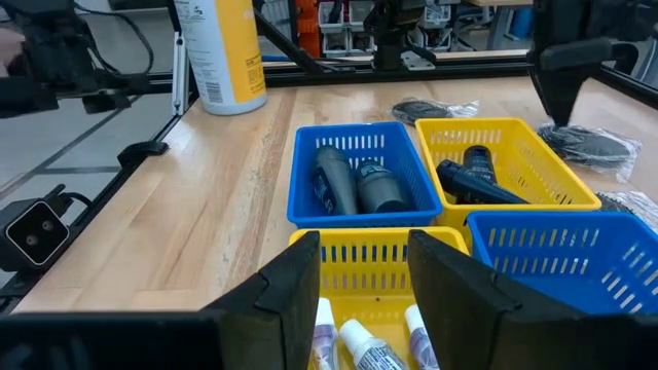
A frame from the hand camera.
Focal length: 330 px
Prompt: Seen from the camera, which is farther off, the spot at 544,33 or the large white-topped yellow cylinder seen at 221,52?
Response: The large white-topped yellow cylinder seen at 221,52.

Prompt: Seen from the camera, which is farther off, the spot at 72,134 or the spot at 586,144?
Response: The spot at 72,134.

Prompt: Seen from the camera, which is farther off, the spot at 188,158 or the spot at 372,86?
Response: The spot at 372,86.

